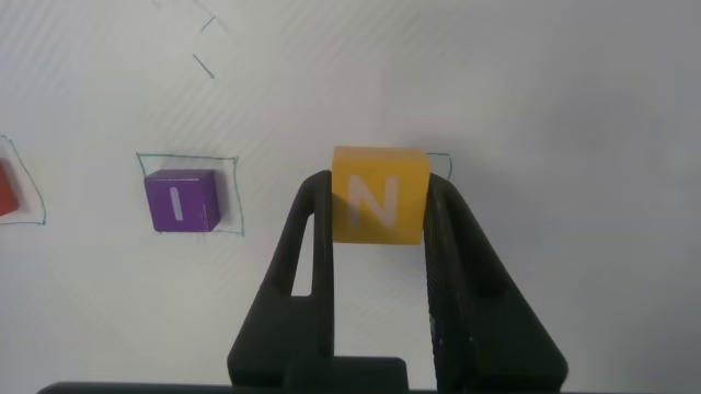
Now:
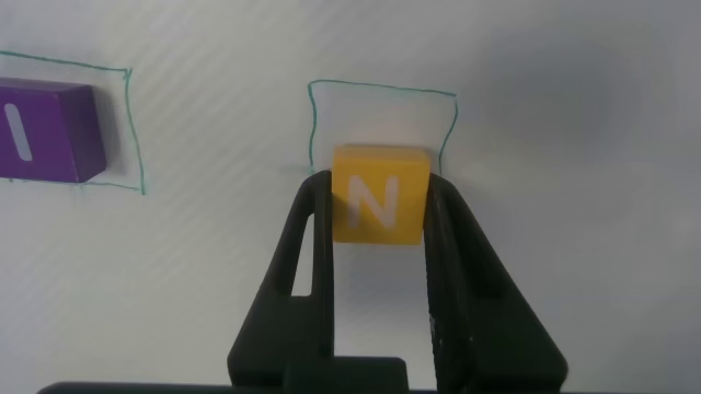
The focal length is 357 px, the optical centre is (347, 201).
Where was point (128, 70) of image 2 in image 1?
[236, 158]
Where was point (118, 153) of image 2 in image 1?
[228, 210]
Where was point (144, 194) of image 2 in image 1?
[243, 236]
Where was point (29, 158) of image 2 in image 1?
[181, 218]
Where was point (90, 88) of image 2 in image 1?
[213, 171]
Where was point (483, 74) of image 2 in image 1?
[467, 140]
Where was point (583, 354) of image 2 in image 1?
[582, 341]
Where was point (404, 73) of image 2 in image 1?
[413, 144]
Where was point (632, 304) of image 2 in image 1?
[614, 297]
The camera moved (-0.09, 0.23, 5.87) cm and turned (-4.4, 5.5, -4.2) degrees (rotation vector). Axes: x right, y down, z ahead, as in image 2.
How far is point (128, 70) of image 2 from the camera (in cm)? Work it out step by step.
Same point in image 1: (236, 158)
Lens distortion: small
Corrected for the turn = (236, 158) rotated by (4.4, -5.5, 4.2) degrees = (200, 118)
Shift in x = 200 - 128 = 72 px
Pixels from centre = 200 - 347 = -147 px
Depth = (focal length · move right - pixels from centre · move ahead) / shift = (357 · (-0.09) - (-147) · 5.87) / 72 = (-32.13 - (-862.89)) / 72 = 830.76 / 72 = 11.5 cm
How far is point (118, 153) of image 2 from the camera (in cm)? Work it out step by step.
Same point in image 1: (228, 210)
Lens distortion: small
Corrected for the turn = (228, 210) rotated by (4.4, -5.5, 4.2) degrees = (189, 172)
Shift in x = 189 - 118 = 71 px
Pixels from centre = 189 - 347 = -158 px
Depth = (focal length · move right - pixels from centre · move ahead) / shift = (357 · (-0.09) - (-158) · 5.87) / 71 = (-32.13 - (-927.46)) / 71 = 895.33 / 71 = 12.6 cm
